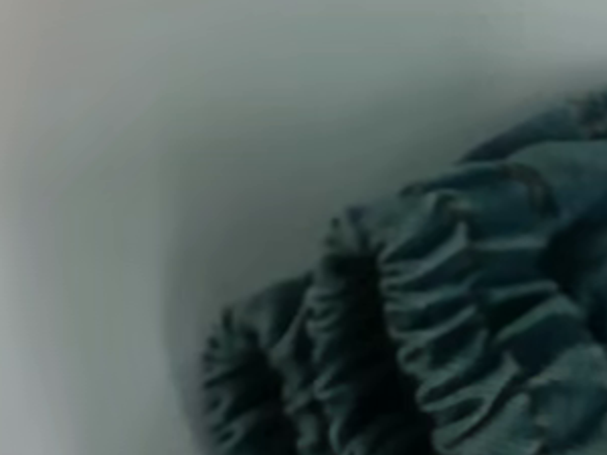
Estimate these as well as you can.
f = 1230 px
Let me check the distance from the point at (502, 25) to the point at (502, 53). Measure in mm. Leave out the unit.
7
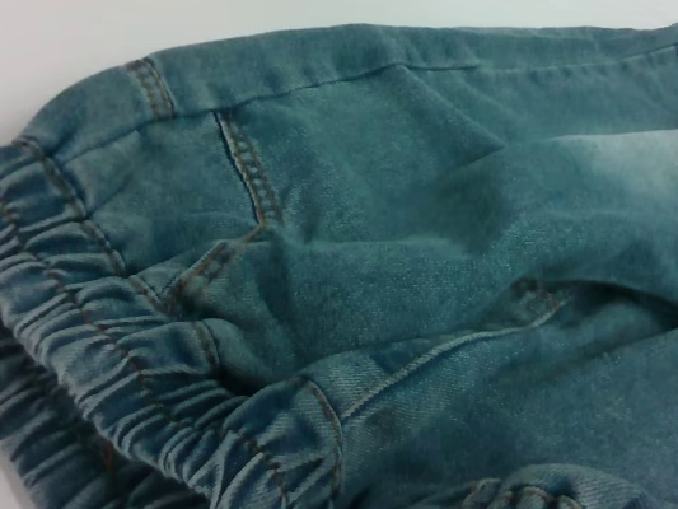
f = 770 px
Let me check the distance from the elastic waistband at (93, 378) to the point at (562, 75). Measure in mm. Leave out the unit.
339
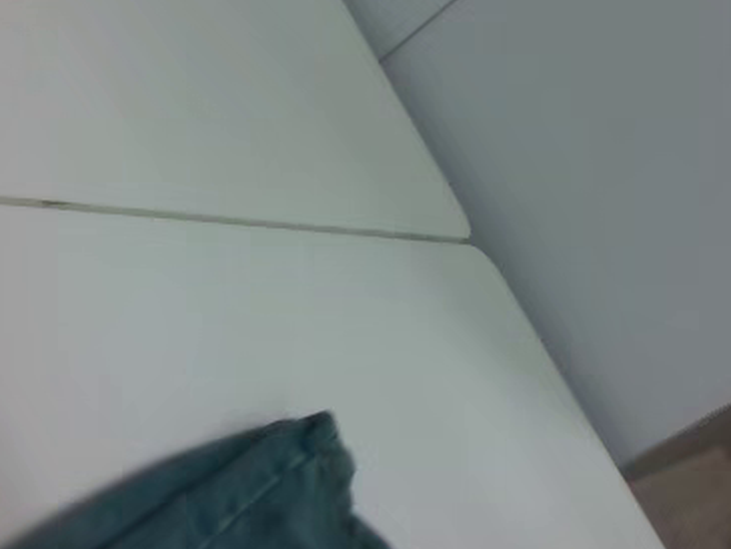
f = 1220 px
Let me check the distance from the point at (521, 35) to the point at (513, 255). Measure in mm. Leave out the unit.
169
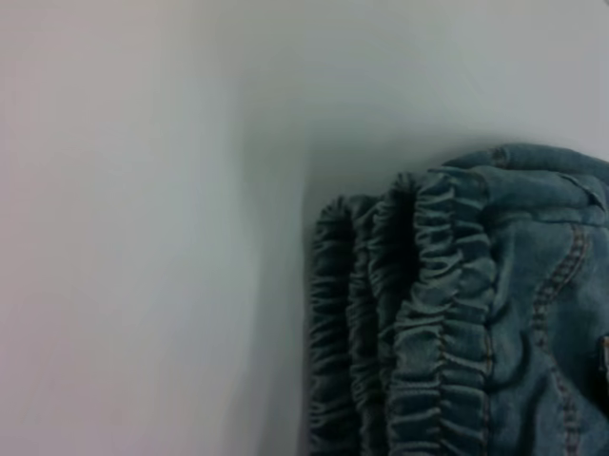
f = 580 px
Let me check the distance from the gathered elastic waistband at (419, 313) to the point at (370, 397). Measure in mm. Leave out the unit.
33
